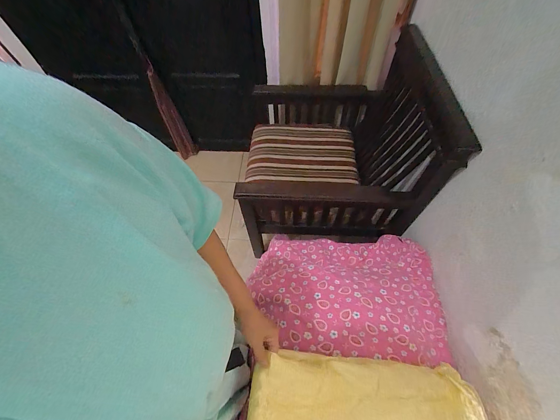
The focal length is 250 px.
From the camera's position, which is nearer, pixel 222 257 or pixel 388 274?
pixel 222 257

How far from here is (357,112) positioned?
1.137m

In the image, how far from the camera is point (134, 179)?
193 mm

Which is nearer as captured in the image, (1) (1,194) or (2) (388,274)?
(1) (1,194)

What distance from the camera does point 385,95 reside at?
3.301ft

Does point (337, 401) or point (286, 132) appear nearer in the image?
point (337, 401)

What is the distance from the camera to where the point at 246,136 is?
62.38 inches

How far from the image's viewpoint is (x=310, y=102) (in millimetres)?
1201

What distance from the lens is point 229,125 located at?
1565mm

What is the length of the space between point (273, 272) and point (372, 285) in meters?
0.282

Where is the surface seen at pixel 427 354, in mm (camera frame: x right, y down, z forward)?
(352, 344, 598)

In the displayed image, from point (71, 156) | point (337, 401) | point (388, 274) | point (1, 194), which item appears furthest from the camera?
point (388, 274)

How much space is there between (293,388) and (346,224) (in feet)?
2.138

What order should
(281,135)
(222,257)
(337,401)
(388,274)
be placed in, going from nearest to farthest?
1. (222,257)
2. (337,401)
3. (388,274)
4. (281,135)

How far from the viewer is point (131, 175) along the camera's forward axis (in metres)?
0.191

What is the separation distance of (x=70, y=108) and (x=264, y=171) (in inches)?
36.82

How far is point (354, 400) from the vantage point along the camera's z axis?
1.557ft

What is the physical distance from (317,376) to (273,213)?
606 millimetres

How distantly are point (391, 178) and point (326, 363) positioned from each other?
0.632m

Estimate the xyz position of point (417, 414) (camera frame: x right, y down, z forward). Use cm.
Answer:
(26.1, 38.9, 47.7)

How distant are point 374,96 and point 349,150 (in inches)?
9.53

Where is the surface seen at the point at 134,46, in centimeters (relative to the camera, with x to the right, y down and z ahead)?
(-72.9, -81.9, 125.2)

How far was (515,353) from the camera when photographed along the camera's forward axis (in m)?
0.497
